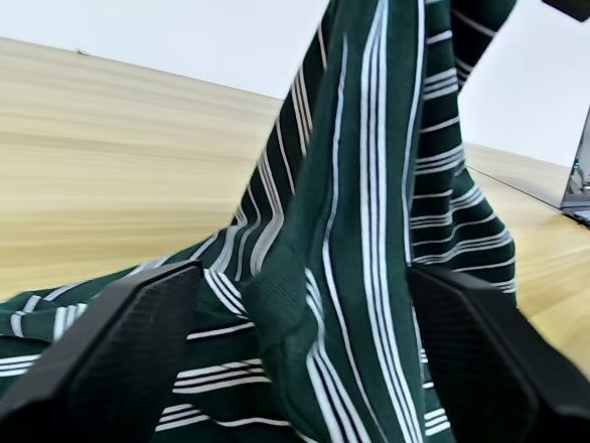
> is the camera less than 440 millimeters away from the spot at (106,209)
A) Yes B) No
A) Yes
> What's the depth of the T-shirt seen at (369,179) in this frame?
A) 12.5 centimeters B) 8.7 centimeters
A) 12.5 centimeters
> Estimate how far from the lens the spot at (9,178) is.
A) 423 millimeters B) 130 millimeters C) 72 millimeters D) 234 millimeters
D) 234 millimeters
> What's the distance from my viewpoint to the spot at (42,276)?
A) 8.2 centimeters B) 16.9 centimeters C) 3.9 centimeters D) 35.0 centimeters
B) 16.9 centimeters
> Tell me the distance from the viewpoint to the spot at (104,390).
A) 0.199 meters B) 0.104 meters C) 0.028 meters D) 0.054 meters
D) 0.054 meters
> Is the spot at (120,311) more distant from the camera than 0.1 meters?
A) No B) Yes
A) No
